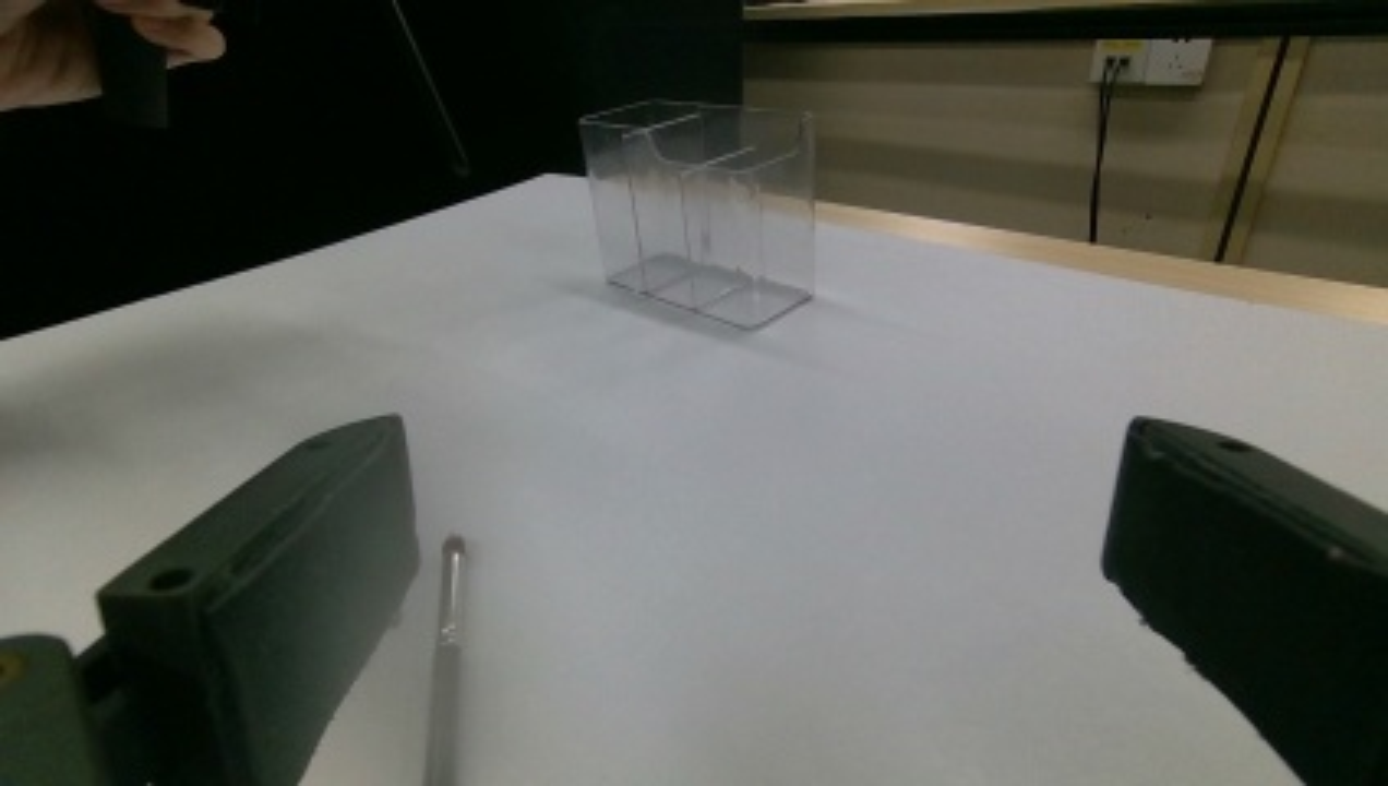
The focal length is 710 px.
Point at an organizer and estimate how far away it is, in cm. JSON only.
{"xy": [705, 214], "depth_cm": 36.0}
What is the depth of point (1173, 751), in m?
0.168
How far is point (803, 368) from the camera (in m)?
0.339
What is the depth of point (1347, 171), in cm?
109.6
